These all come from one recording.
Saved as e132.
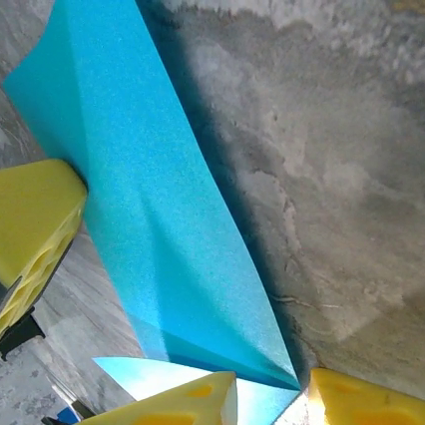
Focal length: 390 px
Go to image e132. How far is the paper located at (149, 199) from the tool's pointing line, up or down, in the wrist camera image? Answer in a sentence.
The vertical component of the paper located at (149, 199)'s offset from the gripper axis, in the wrist image, is 3.7 centimetres up.
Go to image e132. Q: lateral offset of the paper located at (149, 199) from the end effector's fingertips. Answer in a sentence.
To be in line with the paper located at (149, 199), the fingertips should slide 3.3 centimetres to the left.
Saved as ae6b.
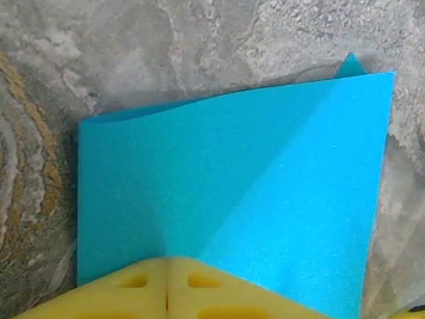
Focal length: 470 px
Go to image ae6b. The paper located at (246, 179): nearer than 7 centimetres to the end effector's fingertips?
yes
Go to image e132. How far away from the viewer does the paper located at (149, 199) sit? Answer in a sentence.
Looking through the camera, the paper located at (149, 199) is about 10.5 centimetres away.
